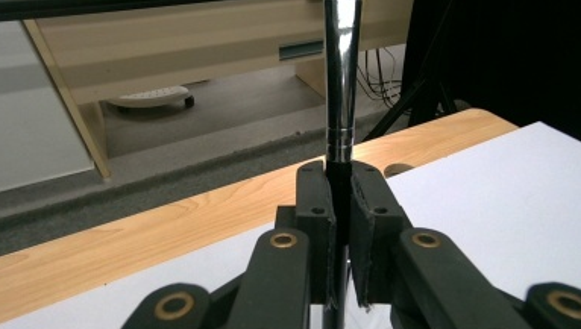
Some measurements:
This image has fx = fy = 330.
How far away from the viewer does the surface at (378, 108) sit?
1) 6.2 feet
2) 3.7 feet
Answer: 1
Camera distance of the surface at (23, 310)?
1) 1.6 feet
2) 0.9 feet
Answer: 2
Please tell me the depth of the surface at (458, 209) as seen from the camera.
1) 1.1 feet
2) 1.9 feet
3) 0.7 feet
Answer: 1
